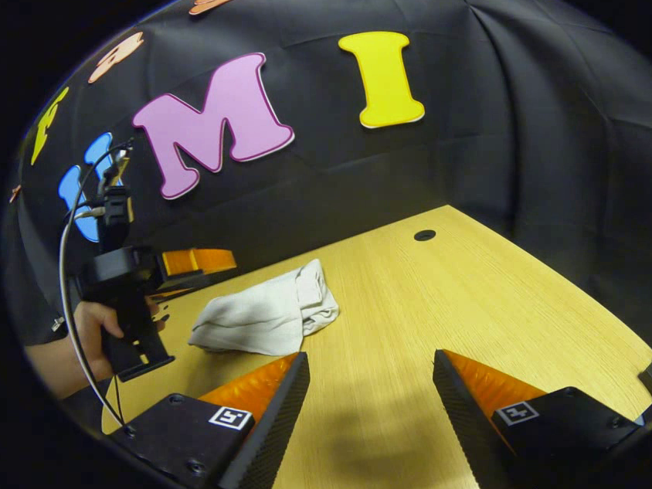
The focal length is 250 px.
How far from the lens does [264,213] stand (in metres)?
0.618

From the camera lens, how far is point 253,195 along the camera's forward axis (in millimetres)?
589

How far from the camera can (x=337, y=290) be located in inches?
18.75

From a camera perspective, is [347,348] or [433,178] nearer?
[347,348]

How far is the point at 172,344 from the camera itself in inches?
19.96

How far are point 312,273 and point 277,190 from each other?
0.258m

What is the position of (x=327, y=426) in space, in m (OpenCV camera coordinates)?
(-0.011, 0.244, 0.218)

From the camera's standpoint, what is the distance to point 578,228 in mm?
372

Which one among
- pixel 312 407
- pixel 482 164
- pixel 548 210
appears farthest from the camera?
pixel 482 164

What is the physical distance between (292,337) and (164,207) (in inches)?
19.99

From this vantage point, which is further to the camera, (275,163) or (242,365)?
(275,163)

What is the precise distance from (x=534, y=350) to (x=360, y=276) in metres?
0.355

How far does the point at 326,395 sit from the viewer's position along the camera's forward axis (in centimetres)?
26.6

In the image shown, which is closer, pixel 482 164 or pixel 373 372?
pixel 373 372

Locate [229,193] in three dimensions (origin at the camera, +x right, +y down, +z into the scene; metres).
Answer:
(-0.246, -0.142, 0.574)

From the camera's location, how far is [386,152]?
572 mm

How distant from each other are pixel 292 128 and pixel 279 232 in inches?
11.86

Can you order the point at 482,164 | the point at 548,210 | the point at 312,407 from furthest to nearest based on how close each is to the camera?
the point at 482,164, the point at 548,210, the point at 312,407

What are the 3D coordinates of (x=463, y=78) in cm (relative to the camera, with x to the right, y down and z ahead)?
(34.9, -53.5, 45.7)

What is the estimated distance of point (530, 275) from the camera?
0.973ft

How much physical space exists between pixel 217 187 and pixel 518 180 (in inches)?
30.90

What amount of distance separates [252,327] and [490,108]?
816mm

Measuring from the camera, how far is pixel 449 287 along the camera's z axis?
1.180 ft
